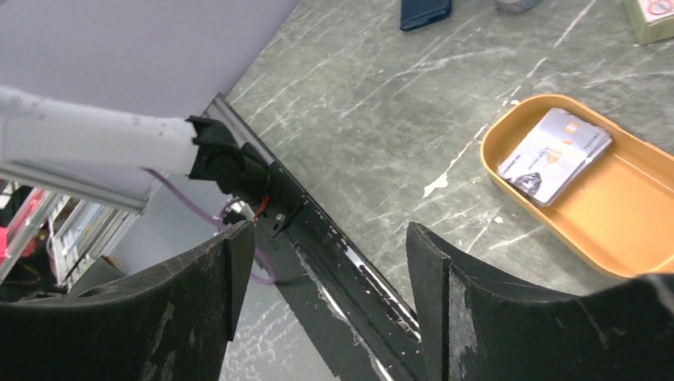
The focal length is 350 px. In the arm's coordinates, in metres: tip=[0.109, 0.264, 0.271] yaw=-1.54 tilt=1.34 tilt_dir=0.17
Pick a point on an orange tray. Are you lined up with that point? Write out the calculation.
Orange tray: pixel (610, 217)
Going straight down, the gripper lands at: (470, 299)
Offset right in the image ≈ 0.135 m
Offset up in the image ≈ 0.062 m
Image right, in the arm's axes = (cos(yaw), sin(yaw)) = (cos(-1.54), sin(-1.54)) = (0.031, -1.000)
Image up, in the arm's axes = (-sin(yaw), cos(yaw)) = (1.000, 0.031)
Move = offset right · image right + offset up · image up = 0.135 · (0.031, -1.000) + 0.062 · (1.000, 0.031) = (0.066, -0.133) m
Target = tip + move = (0.109, 0.264) + (0.066, -0.133) = (0.175, 0.131) m
Length of the move = √(0.066² + (-0.133)²) = 0.148 m
Lined up (within 0.02 m)? 0.148 ≥ 0.02, so no
